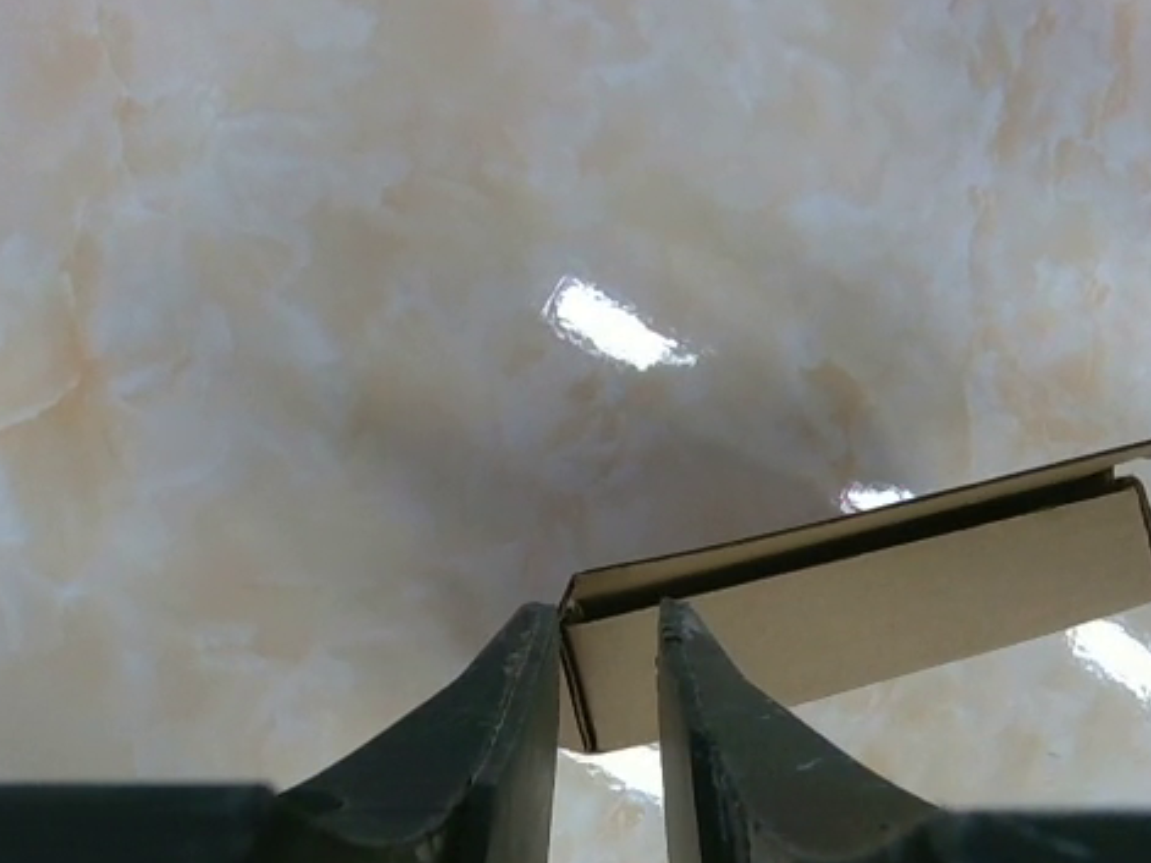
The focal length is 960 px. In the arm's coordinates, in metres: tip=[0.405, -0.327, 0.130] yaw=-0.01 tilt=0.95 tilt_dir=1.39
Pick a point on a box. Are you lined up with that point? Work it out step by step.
Box: pixel (844, 602)
Where the gripper would land if it went straight down: (573, 618)
Error right in the image ≈ 0.055 m
Error up in the image ≈ 0.003 m
Image right, in the arm's axes = (cos(yaw), sin(yaw)) = (cos(-0.01), sin(-0.01)) = (1.000, -0.010)
Image up, in the arm's axes = (-sin(yaw), cos(yaw)) = (0.010, 1.000)
Move = error right × image right + error up × image up = 0.055 × (1.000, -0.010) + 0.003 × (0.010, 1.000) = (0.055, 0.002) m
Goal = tip + move = (0.405, -0.327) + (0.055, 0.002) = (0.460, -0.325) m
Length of the move = √(0.055² + 0.002²) = 0.055 m
Lined up (within 0.02 m)? 0.055 ≥ 0.02, so no
